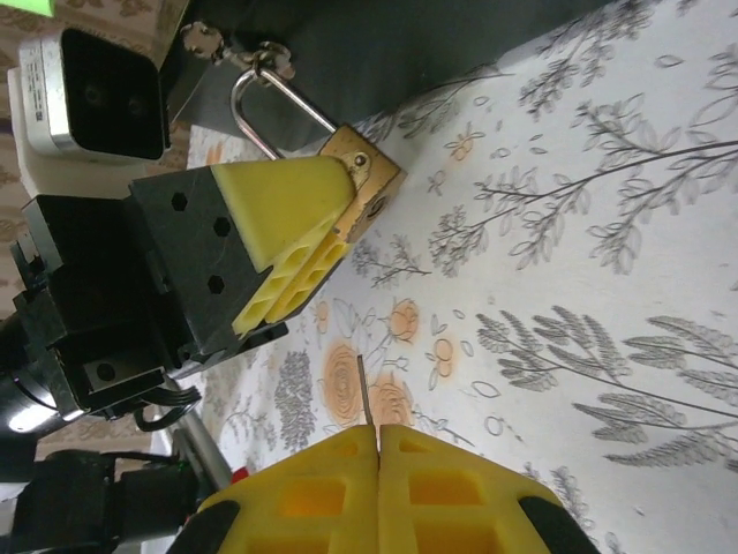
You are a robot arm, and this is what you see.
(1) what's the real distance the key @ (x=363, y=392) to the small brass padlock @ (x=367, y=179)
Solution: The distance is about 4.1 in.
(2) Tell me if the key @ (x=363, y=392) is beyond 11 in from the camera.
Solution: No.
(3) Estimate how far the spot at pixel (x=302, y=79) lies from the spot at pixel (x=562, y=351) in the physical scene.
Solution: Around 5.3 in.
